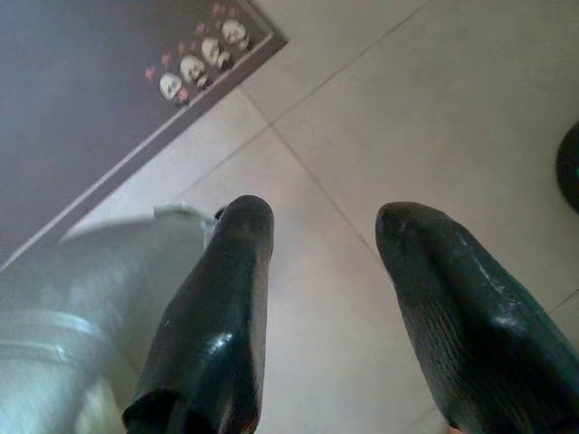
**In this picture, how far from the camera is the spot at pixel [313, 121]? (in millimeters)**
approx. 652 mm

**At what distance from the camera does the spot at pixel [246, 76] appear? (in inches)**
approx. 25.9 in

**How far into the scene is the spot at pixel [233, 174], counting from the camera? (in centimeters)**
approx. 65.2 cm

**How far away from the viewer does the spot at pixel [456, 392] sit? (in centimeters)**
approx. 6.3 cm

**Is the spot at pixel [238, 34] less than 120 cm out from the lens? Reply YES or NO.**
YES

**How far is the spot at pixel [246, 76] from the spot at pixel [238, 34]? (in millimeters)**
approx. 78 mm

